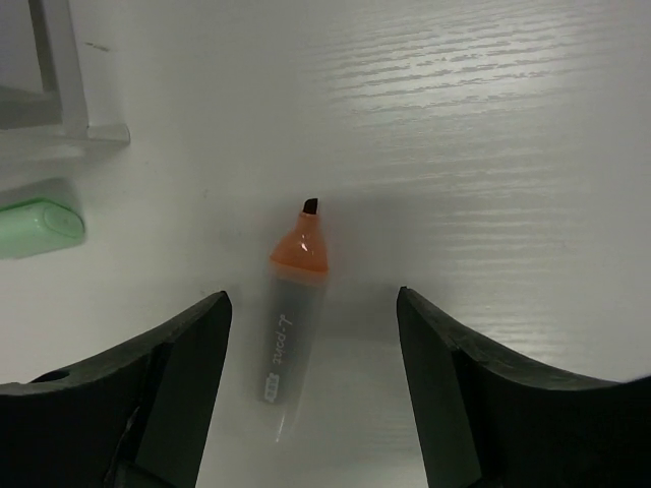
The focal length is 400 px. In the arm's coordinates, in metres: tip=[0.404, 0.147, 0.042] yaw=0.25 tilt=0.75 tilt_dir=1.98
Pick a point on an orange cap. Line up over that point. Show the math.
Orange cap: at (299, 256)
Where the gripper would land: (317, 293)
Offset right in the picture ≈ -0.006 m
Offset up in the picture ≈ 0.015 m
Picture right, in the arm's axes = (cos(yaw), sin(yaw)) = (cos(0.25), sin(0.25)) = (0.969, 0.247)
Picture up, in the arm's axes = (-sin(yaw), cos(yaw)) = (-0.247, 0.969)
Move = offset right · picture right + offset up · picture up = -0.006 · (0.969, 0.247) + 0.015 · (-0.247, 0.969) = (-0.010, 0.013) m
New position = tip + move = (0.404, 0.147) + (-0.010, 0.013) = (0.394, 0.160) m
Distance to move = √((-0.010)² + 0.013²) = 0.016 m
Lined up before moving (within 0.02 m)? 0.016 < 0.02, so yes
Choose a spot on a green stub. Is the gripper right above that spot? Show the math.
Green stub: at (35, 226)
Where the gripper would land: (317, 293)
Offset right in the picture ≈ -0.107 m
Offset up in the picture ≈ 0.027 m
Picture right, in the arm's axes = (cos(yaw), sin(yaw)) = (cos(0.25), sin(0.25)) = (0.969, 0.247)
Picture up, in the arm's axes = (-sin(yaw), cos(yaw)) = (-0.247, 0.969)
Move = offset right · picture right + offset up · picture up = -0.107 · (0.969, 0.247) + 0.027 · (-0.247, 0.969) = (-0.110, 0.000) m
New position = tip + move = (0.404, 0.147) + (-0.110, 0.000) = (0.294, 0.147) m
Distance to move = √((-0.110)² + 0.000²) = 0.110 m
Lined up (within 0.02 m)? 0.110 ≥ 0.02, so no
